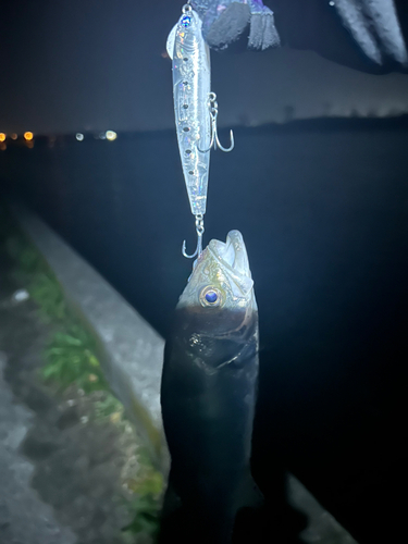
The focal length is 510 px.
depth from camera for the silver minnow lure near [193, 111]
Maybe 27.2 cm.
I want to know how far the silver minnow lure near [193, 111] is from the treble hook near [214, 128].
My estimate is 2.1 cm.
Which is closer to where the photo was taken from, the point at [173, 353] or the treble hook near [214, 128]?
Closer: the treble hook near [214, 128]
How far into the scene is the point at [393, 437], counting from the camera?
Roughly 42.4 cm.
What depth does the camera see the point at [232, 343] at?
That's 32.3 cm.
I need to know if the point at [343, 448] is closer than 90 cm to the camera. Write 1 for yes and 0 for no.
1
